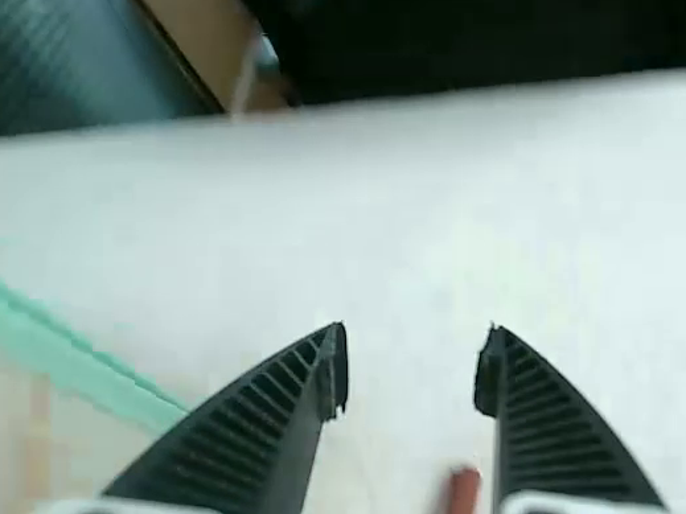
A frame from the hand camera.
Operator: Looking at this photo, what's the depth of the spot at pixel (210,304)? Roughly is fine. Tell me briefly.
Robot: 39 cm, roughly.
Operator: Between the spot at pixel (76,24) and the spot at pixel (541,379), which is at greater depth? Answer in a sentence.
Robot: The spot at pixel (76,24) sits farther back.
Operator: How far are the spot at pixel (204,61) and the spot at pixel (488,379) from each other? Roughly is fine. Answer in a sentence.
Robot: It comes to 122 cm.
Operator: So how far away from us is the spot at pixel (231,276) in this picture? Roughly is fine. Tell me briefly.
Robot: Approximately 40 cm.
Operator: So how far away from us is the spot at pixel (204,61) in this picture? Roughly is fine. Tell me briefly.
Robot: 122 cm.
